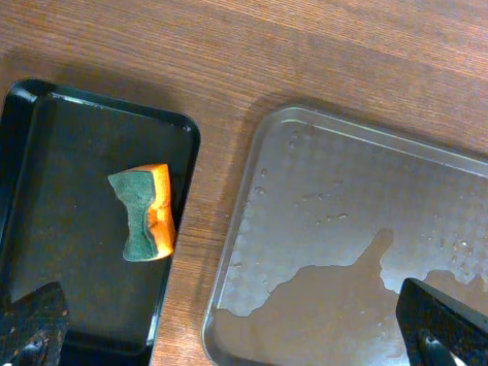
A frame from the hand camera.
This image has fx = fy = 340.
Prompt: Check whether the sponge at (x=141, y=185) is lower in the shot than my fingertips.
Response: nope

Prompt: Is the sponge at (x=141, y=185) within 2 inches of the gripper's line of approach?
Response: nope

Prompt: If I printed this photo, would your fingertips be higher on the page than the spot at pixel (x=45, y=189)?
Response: nope

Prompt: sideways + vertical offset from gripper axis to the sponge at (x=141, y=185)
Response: left: 3.5 inches; down: 2.9 inches

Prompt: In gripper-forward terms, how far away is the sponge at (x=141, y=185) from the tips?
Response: 8.6 inches

